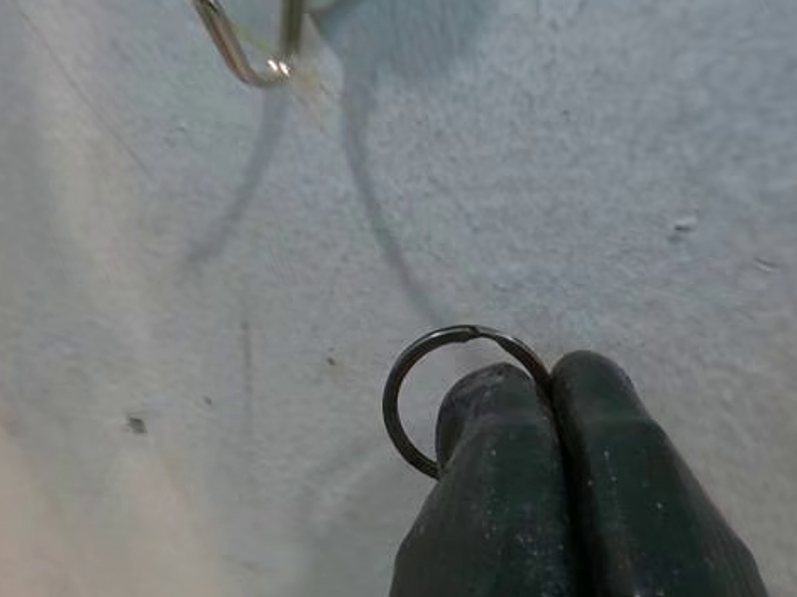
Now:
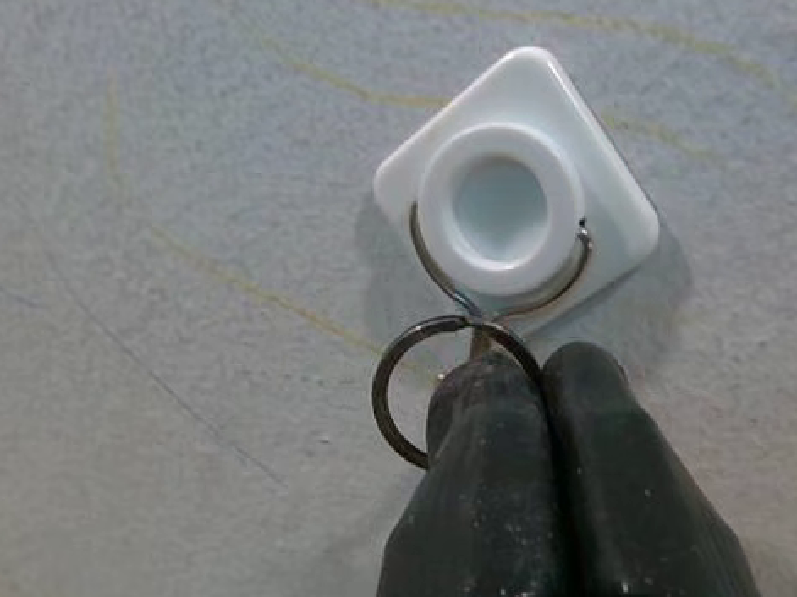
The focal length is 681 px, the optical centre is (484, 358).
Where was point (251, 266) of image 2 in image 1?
out of view
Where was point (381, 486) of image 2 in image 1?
[229, 181]
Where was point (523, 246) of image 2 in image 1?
out of view
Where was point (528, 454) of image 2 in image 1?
on the gripper
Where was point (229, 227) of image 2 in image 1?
out of view
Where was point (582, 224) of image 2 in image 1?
out of view
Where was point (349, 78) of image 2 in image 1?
out of view
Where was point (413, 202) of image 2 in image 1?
out of view
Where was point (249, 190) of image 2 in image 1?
out of view
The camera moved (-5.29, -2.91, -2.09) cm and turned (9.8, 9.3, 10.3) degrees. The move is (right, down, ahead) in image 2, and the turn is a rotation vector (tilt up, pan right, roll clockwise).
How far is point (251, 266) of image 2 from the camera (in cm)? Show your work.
In image 1: out of view, so can't triangulate
Depth ≈ 14.4 cm
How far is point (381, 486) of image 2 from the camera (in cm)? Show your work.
In image 1: (229, 181)
Lens distortion: small
Corrected for the turn = (229, 181) rotated by (-9.8, -9.3, -10.3) degrees = (83, 352)
Parallax in x = 83 − 381 = -298 px
Pixels from centre = 83 − 484 = -401 px
Depth = (focal length × move right − pixels from centre × move ahead) ÷ parallax = (681 × (-5.29) − (-401) × (-2.09)) ÷ (-298) = (-3602.49 − 838.09) ÷ (-298) = -4440.58 ÷ (-298) = 14.9 cm
